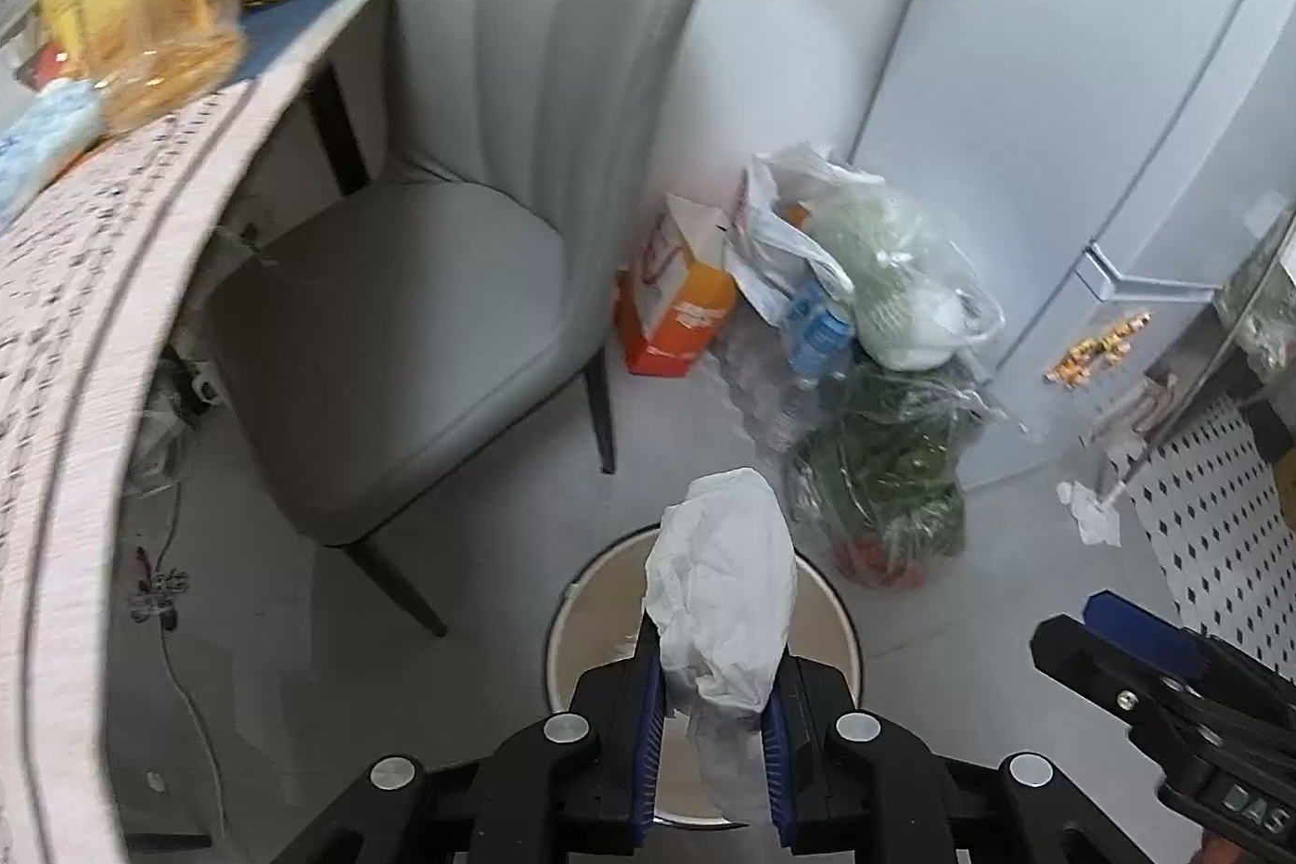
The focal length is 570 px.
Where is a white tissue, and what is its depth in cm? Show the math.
Position in the image: (719, 568)
Edge pixels: (660, 642), (785, 646)
Size in the image = √((785 − 660)² + (646 − 642)²) = 125 px
Physical size ≈ 2.3 cm
Distance = focal length × physical size ÷ size in the image = 570 × 2.3 ÷ 125 = 10.5 cm
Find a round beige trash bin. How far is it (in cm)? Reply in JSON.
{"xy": [601, 610], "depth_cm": 45.8}
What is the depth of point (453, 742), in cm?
70.2
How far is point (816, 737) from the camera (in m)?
0.078
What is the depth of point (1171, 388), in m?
1.002
